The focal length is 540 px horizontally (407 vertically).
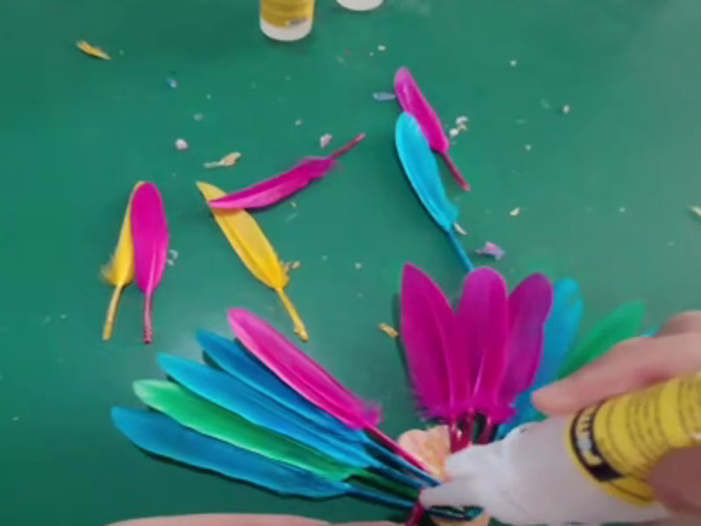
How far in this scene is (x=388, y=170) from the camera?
0.285 meters

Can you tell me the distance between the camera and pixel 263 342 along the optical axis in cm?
20.2

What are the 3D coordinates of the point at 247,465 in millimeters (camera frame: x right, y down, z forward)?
(-36, 94, 177)

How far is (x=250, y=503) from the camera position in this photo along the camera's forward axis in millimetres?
183

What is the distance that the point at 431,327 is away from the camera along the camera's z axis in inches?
8.72

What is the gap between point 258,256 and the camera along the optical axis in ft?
0.801

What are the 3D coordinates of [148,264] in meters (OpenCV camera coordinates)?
(-0.089, 0.001, 0.232)

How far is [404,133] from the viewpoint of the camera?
0.297 metres

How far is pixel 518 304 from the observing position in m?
0.225

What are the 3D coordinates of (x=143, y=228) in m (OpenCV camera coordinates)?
(-0.094, -0.020, 0.242)

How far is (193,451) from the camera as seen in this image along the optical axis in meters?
0.175

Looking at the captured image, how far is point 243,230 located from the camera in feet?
0.826
